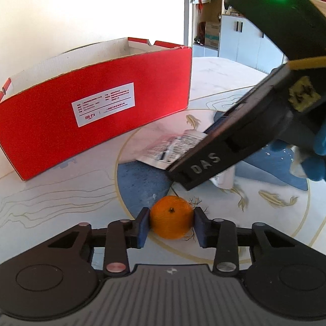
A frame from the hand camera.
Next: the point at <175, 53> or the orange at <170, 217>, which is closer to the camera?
orange at <170, 217>
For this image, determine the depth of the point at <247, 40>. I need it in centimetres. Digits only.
178.7
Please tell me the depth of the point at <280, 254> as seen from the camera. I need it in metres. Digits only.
0.058
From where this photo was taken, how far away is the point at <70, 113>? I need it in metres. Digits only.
0.196
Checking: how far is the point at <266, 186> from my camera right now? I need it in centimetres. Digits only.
19.1
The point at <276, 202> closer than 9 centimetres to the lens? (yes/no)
No
